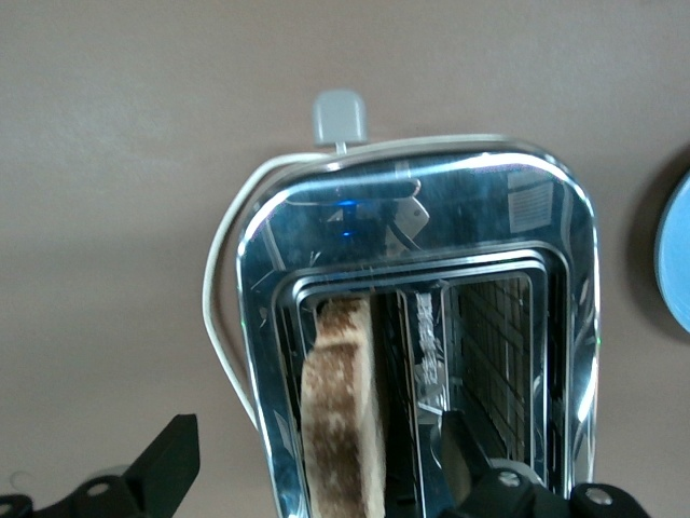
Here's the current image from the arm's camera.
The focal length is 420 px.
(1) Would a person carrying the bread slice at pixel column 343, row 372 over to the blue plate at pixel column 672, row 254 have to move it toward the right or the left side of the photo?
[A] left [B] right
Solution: B
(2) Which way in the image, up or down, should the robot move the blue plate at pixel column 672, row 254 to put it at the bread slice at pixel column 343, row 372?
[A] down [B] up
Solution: A
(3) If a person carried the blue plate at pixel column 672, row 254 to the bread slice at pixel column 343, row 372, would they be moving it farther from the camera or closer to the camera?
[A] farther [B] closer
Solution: B
